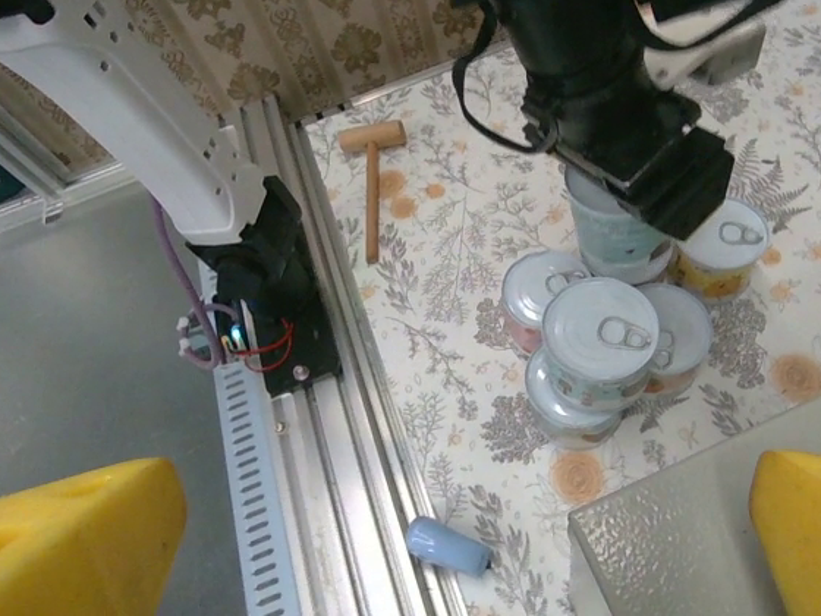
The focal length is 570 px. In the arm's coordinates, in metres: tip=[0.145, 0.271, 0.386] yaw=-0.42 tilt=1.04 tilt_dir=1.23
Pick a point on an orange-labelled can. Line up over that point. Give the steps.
Orange-labelled can: at (720, 242)
Where the gripper would land: (540, 610)
Gap right in the image ≈ 0.171 m
Gap up in the image ≈ 0.249 m
Image right, in the arm's axes = (cos(yaw), sin(yaw)) = (cos(-0.42), sin(-0.42)) = (0.913, -0.408)
Image up, in the arm's axes = (-sin(yaw), cos(yaw)) = (0.408, 0.913)
Move = gap right × image right + gap up × image up = 0.171 × (0.913, -0.408) + 0.249 × (0.408, 0.913) = (0.258, 0.158) m
New position = tip + move = (0.145, 0.271) + (0.258, 0.158) = (0.403, 0.429) m
Length of the move = √(0.258² + 0.158²) = 0.303 m
Lined up before moving (within 0.02 m)? 0.303 ≥ 0.02, so no
